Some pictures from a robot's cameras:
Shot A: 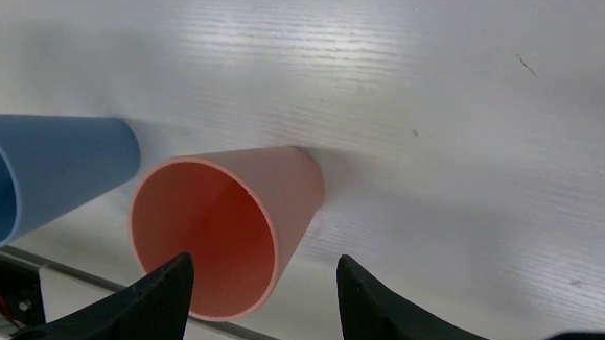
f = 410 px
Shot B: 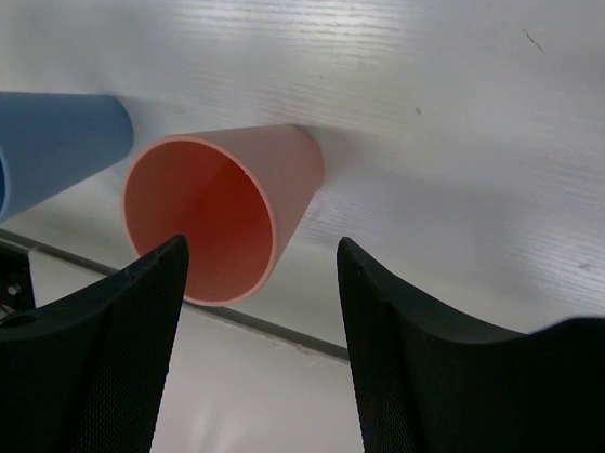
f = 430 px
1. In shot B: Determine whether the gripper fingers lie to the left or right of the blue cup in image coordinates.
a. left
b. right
b. right
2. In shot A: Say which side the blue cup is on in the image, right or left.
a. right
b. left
b. left
